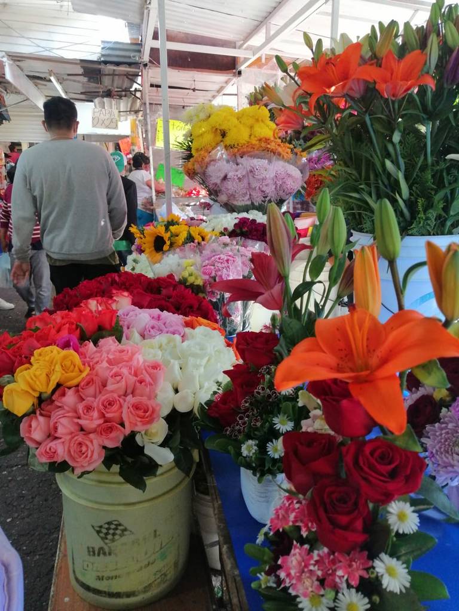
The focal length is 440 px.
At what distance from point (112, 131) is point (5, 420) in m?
11.9

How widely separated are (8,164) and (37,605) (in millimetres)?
9685

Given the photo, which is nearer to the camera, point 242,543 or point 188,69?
point 242,543

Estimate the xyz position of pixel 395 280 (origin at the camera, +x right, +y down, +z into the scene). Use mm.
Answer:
(173, -26, 460)

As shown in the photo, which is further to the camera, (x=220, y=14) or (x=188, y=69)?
(x=188, y=69)

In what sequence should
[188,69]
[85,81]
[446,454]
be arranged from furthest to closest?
[85,81] → [188,69] → [446,454]

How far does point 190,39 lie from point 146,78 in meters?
0.46

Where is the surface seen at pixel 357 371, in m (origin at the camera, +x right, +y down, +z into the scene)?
(0.11, 0.06, 0.38)

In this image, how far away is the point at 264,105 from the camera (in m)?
2.00

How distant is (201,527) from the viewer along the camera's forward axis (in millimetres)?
968

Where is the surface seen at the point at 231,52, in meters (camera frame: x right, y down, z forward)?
(0.02, -1.94, 3.40)

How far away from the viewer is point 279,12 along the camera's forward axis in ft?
9.48

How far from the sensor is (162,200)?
3.65 m

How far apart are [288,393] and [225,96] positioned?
6.07 metres

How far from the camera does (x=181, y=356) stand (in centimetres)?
88

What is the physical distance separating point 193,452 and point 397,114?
79 cm

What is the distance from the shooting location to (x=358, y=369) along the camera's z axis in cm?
38

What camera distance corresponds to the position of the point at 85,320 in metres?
0.91

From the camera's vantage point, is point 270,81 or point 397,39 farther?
point 270,81

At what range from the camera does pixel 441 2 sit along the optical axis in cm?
88

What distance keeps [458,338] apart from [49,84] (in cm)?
933

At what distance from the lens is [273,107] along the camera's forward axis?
1435 millimetres

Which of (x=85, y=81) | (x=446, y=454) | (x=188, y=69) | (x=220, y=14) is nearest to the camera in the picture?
(x=446, y=454)
